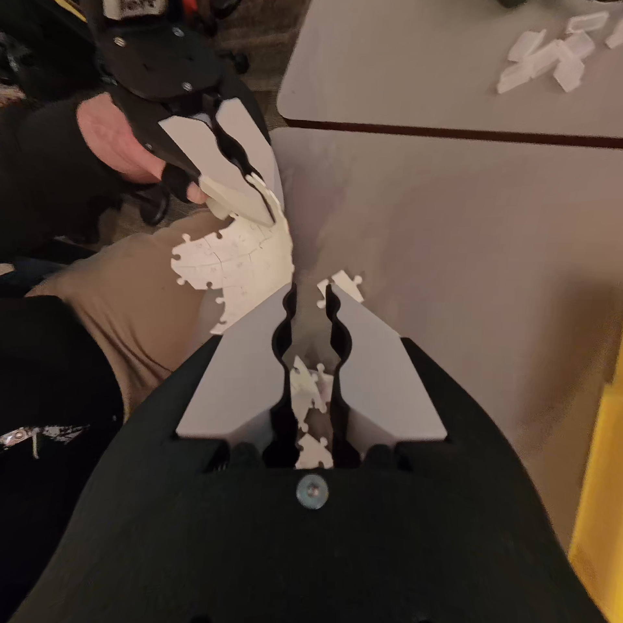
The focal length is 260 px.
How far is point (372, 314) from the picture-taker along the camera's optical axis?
106 mm

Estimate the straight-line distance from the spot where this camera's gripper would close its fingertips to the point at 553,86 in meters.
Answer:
0.19

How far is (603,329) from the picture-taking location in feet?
0.43

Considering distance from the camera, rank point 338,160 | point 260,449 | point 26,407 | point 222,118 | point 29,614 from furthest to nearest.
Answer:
point 26,407 → point 338,160 → point 222,118 → point 260,449 → point 29,614

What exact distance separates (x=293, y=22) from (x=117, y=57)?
4.886ft

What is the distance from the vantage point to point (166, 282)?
0.35 metres

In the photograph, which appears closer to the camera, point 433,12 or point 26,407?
point 433,12

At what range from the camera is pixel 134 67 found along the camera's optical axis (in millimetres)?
167

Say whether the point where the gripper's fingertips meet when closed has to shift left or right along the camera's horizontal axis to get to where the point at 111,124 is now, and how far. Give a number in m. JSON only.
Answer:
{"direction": "left", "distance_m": 0.154}

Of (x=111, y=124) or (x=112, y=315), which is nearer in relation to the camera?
(x=111, y=124)

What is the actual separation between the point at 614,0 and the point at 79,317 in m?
0.55

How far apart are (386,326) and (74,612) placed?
0.314 ft

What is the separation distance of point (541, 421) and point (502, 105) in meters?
0.19

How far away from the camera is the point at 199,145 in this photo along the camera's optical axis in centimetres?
17.7

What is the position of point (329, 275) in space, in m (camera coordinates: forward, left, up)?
(0.203, -0.014, 0.028)

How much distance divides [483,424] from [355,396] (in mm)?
32

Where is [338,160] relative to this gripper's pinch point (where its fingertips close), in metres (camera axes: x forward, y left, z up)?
(0.055, -0.021, 0.105)

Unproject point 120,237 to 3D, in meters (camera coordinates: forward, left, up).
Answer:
(1.631, 1.189, 0.461)

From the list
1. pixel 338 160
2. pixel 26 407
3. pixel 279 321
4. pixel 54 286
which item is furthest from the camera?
pixel 54 286

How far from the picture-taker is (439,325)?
6.48 inches

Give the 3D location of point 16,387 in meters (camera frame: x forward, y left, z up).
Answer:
(0.258, 0.292, -0.075)

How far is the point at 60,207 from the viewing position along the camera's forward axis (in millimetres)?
275

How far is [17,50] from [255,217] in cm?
183.0

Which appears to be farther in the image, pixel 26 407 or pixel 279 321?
pixel 26 407

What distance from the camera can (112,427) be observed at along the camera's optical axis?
0.32 metres

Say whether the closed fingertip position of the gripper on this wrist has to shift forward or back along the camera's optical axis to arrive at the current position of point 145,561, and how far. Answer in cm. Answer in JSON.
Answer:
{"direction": "back", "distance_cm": 11.1}

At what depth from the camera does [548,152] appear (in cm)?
14.7
